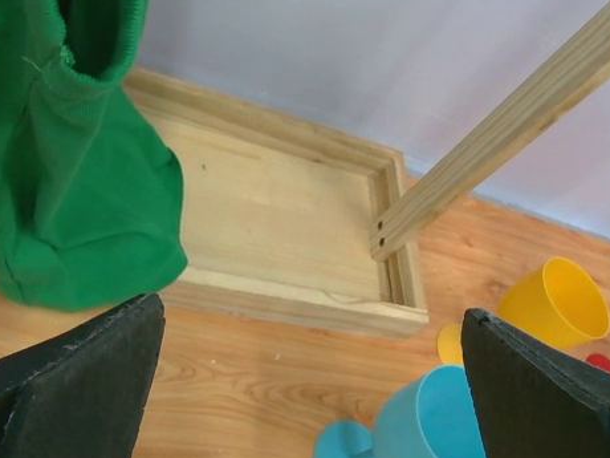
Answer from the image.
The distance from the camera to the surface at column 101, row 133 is 45.1 cm.
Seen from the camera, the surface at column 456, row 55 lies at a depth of 59.9 cm.
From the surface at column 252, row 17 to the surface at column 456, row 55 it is 23.6 cm.
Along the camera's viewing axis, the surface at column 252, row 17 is 55.8 cm out.
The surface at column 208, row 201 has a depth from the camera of 55.0 cm.
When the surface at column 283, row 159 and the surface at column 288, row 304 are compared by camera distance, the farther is the surface at column 283, row 159.
